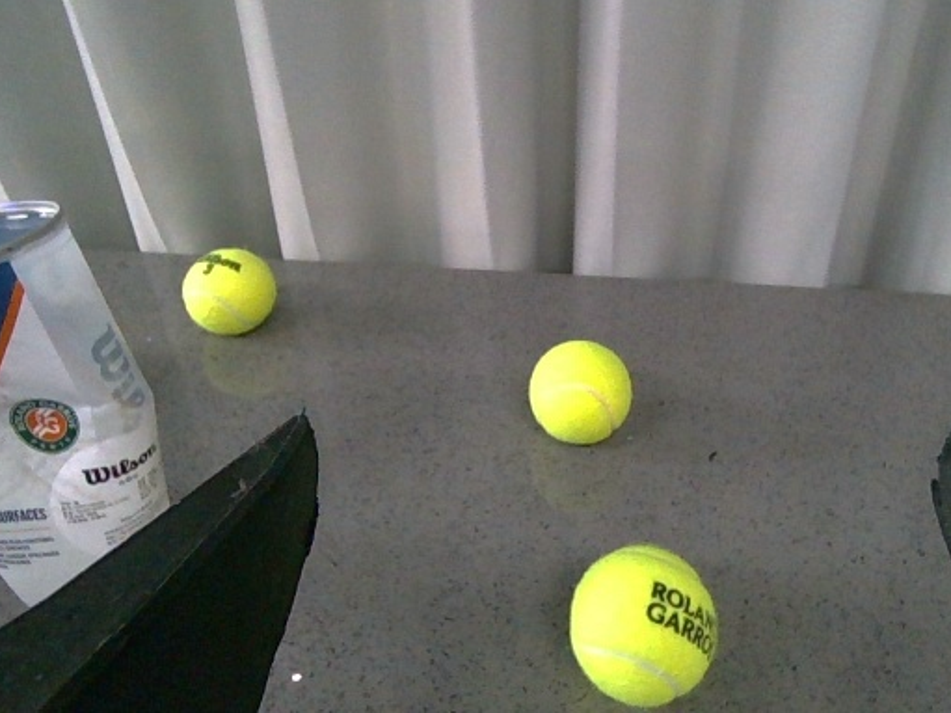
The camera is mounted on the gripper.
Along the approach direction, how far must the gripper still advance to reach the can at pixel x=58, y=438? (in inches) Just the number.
5.8
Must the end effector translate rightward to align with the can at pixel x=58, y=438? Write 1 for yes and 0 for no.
0
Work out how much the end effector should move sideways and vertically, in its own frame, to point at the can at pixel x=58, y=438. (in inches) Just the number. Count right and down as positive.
-8.2, 5.3
